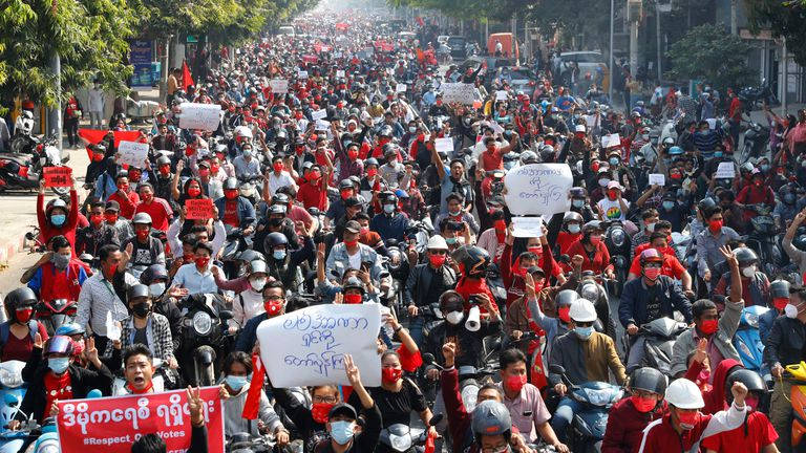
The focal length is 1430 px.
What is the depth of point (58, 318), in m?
11.523
